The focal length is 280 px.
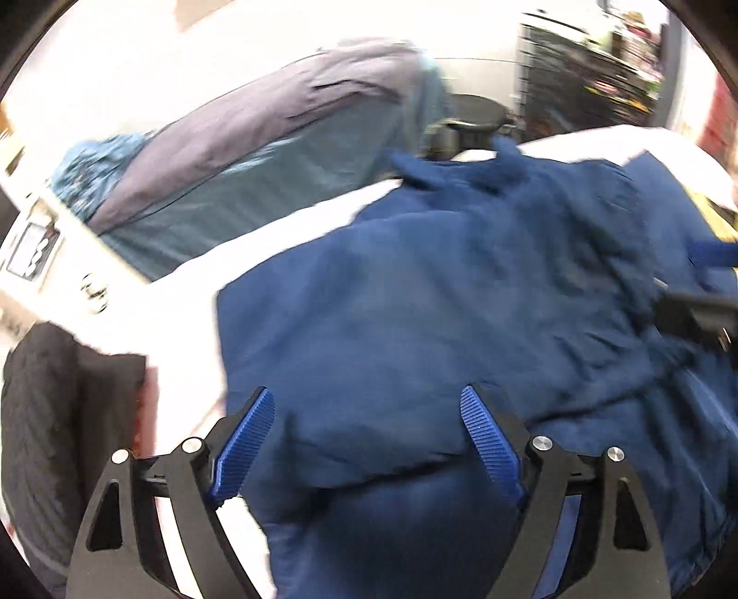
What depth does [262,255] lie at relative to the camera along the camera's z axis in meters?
0.347

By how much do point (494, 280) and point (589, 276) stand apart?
0.098m

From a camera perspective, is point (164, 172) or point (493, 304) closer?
point (493, 304)

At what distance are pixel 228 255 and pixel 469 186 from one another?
32.8 centimetres

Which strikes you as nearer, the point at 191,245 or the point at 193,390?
the point at 193,390

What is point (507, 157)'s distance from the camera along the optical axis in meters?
0.248

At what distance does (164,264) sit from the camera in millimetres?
1104

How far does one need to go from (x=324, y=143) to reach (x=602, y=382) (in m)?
0.822

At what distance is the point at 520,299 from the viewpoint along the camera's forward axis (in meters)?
0.190

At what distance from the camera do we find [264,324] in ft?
0.710

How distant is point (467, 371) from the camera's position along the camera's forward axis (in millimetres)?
170

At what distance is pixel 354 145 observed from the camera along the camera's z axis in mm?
723

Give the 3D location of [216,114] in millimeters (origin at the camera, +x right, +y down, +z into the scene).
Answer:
(-576, -746, 773)

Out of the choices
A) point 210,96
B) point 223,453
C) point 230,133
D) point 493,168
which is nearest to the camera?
point 223,453

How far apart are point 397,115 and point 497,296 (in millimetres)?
698

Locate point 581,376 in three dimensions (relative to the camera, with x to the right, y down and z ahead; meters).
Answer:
(0.156, 0.048, 0.159)

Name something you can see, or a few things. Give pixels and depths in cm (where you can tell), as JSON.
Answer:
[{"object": "dark rack", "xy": [586, 79]}, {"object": "black garment", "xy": [60, 415]}, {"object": "large dark blue jacket", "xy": [461, 295], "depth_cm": 19.4}]

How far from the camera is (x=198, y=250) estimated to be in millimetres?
1060
